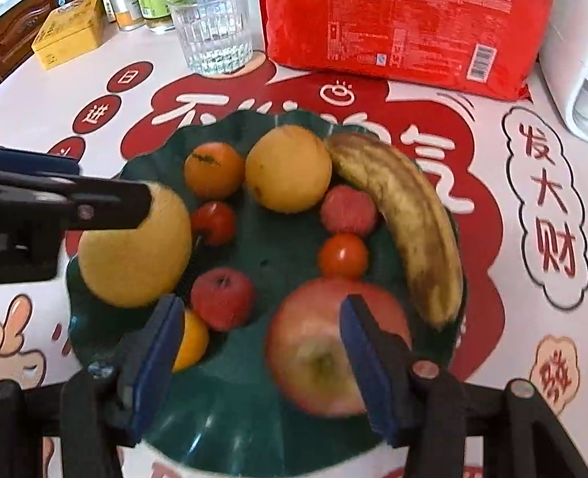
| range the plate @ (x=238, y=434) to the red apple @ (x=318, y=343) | 73 millimetres |
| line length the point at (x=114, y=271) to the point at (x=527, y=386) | 178 millimetres |
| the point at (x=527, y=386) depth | 71 millimetres |
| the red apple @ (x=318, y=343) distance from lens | 138 millimetres |
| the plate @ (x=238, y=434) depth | 159 millimetres |
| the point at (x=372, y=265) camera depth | 201 millimetres |
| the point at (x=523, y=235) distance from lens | 226 millimetres |
